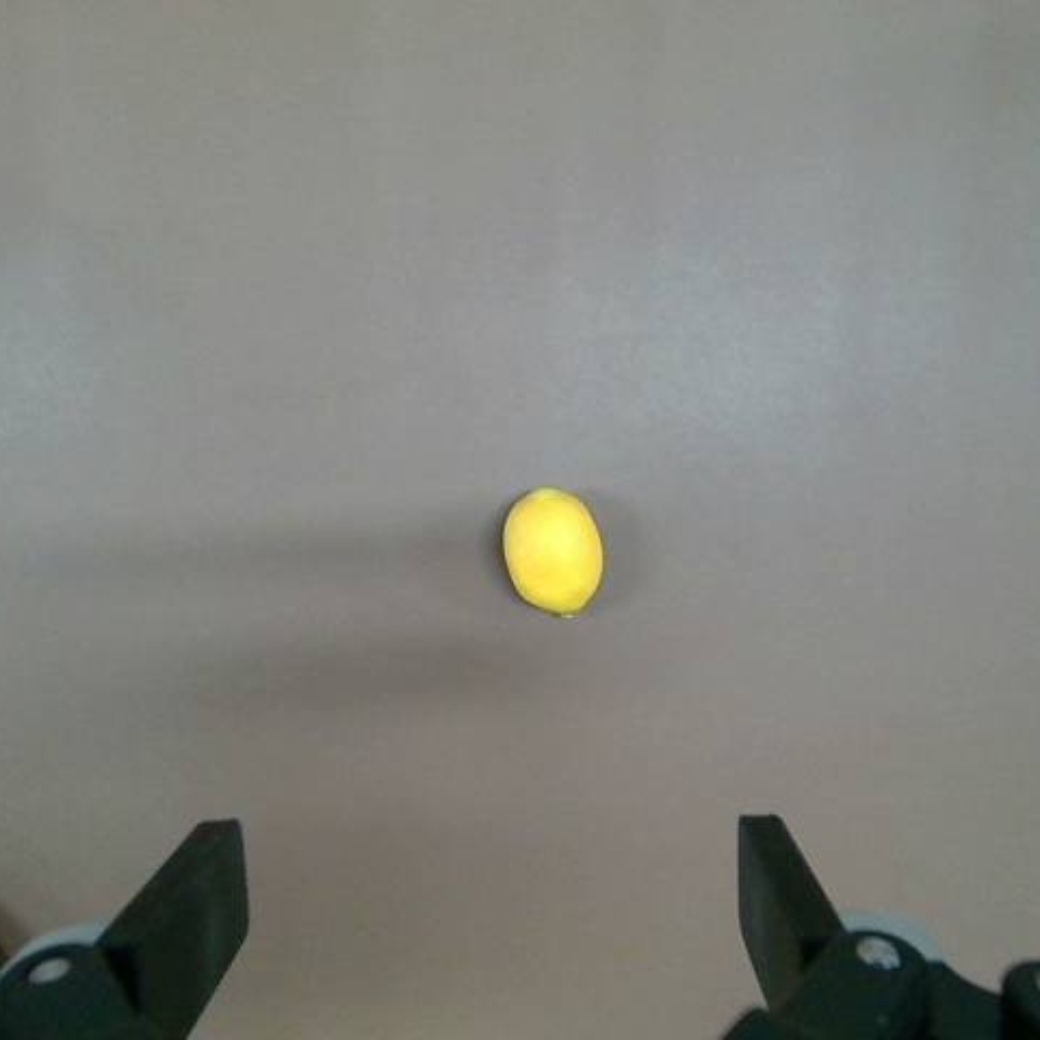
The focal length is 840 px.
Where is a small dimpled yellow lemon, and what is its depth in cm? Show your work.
Position in the image: (553, 549)
Opposite edges: (552, 488), (552, 614)
Size in the image = 614 - 488 = 126 px
Actual size ≈ 8.4 cm
Distance from the camera = focal length · actual size / size in the image = 840 · 8.4 / 126 = 56.0 cm
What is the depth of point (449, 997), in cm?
63.8
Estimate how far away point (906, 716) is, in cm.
60.8
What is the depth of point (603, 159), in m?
0.554
